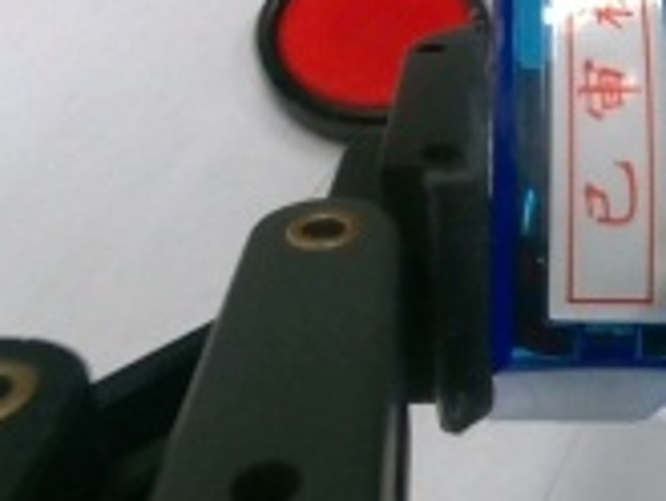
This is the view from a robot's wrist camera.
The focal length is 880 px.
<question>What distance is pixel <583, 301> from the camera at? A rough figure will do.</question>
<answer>9 centimetres</answer>
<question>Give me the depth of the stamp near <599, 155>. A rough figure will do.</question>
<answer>9 centimetres</answer>
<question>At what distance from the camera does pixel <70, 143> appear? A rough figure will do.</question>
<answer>26 centimetres</answer>
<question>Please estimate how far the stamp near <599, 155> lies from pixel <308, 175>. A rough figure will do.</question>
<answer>16 centimetres</answer>
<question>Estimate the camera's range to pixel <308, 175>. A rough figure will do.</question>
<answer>25 centimetres</answer>
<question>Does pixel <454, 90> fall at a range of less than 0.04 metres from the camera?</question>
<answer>no</answer>
